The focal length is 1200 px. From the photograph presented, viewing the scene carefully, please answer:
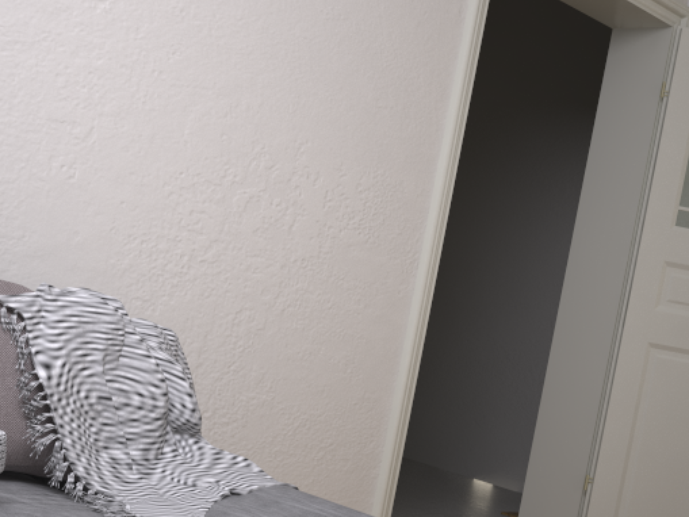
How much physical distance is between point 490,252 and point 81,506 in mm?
5513

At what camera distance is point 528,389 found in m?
7.11

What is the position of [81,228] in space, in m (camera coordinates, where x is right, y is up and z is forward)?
(-0.65, 0.07, 2.94)

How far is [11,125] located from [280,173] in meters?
0.85

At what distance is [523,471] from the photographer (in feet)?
23.1

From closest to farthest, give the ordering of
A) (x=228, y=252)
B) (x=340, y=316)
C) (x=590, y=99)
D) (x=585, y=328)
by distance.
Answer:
(x=228, y=252) < (x=340, y=316) < (x=585, y=328) < (x=590, y=99)

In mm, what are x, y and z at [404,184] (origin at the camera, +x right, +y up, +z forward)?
(184, 227, 3747)

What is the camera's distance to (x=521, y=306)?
23.7 ft

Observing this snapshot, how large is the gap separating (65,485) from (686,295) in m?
3.06

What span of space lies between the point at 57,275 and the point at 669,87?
2.71 m

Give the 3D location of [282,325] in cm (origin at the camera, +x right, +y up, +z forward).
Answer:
(-18, -19, 345)

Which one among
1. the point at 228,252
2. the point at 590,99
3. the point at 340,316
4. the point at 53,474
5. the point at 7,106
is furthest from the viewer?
the point at 590,99

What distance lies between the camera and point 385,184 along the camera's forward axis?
145 inches

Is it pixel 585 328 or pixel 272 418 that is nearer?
pixel 272 418

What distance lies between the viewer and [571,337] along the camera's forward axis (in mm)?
4803

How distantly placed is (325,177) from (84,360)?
1.29 meters

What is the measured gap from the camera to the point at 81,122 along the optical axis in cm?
291

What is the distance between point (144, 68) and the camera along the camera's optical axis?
302 cm

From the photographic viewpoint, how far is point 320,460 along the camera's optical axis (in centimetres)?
362

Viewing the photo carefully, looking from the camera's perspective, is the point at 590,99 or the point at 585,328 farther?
the point at 590,99

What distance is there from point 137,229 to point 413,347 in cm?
112

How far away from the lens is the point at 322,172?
3497 mm

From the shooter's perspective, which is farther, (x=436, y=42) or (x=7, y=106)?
(x=436, y=42)
